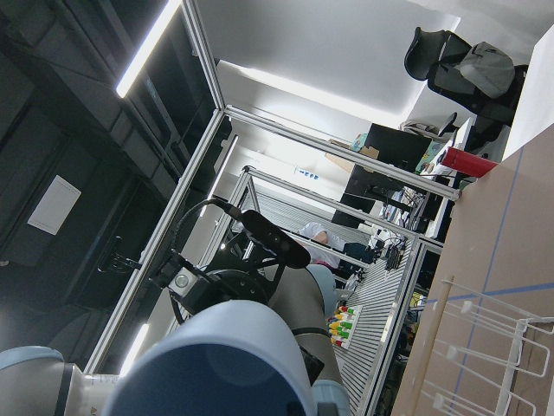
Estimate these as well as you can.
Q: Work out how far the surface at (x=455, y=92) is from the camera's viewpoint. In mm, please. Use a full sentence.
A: Along the camera's viewing axis, the surface at (x=455, y=92) is 2573 mm out.
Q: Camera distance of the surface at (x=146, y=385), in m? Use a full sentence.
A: In camera coordinates, the surface at (x=146, y=385) has a depth of 0.165 m.
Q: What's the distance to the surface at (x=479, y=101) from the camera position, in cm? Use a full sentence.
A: The range from the camera to the surface at (x=479, y=101) is 257.2 cm.
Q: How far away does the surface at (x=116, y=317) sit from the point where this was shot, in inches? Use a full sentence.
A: In camera coordinates, the surface at (x=116, y=317) has a depth of 49.8 in.
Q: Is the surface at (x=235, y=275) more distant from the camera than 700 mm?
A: No.
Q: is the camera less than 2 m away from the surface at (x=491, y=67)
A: No.
